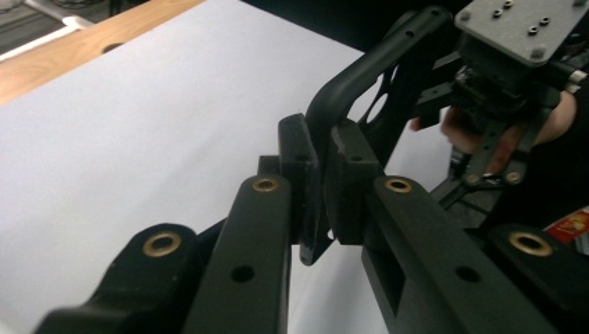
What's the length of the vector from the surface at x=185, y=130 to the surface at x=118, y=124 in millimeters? Just about 76 mm.
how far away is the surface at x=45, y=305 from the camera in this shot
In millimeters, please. Roughly 231 mm from the viewpoint.
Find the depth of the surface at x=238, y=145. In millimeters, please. 368 mm.
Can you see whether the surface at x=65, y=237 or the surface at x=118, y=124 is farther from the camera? The surface at x=118, y=124 lies farther out.
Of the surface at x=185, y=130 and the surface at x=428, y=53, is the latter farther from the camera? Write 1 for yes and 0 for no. 0
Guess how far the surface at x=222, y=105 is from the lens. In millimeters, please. About 407 mm.
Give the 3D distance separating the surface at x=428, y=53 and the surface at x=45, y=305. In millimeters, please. roughly 312 mm
